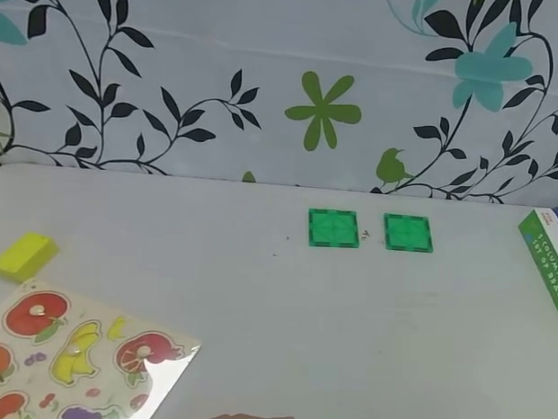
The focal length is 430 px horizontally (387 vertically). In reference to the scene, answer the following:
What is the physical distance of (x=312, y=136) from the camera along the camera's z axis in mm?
631

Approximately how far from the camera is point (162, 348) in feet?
1.718

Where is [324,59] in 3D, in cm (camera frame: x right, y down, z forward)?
(5.5, -19.8, 53.3)

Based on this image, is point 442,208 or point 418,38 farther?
point 442,208

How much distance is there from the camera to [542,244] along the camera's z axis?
619 mm

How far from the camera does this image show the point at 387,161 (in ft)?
2.186

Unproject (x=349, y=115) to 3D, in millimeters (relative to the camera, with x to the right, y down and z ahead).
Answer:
(97, -143, 600)

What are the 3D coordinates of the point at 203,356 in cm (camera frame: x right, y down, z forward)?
(-8.6, 19.1, 52.2)

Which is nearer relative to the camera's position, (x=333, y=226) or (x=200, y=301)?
(x=200, y=301)

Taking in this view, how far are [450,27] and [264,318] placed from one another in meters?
0.449

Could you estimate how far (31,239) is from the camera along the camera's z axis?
589mm

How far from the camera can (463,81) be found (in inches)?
21.60

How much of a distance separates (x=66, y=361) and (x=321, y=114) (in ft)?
1.430

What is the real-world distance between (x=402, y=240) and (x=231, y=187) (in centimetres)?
28.3

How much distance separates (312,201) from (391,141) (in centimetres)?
16.2

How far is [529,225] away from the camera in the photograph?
0.651 metres

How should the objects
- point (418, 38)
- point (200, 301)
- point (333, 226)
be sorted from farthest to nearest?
point (333, 226) → point (200, 301) → point (418, 38)

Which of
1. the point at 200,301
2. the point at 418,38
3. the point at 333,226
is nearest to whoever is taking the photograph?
the point at 418,38

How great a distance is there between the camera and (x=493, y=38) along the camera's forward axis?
0.497 meters

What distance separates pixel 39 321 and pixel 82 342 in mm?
57

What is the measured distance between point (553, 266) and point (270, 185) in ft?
1.531

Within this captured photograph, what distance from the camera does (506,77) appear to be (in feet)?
1.755
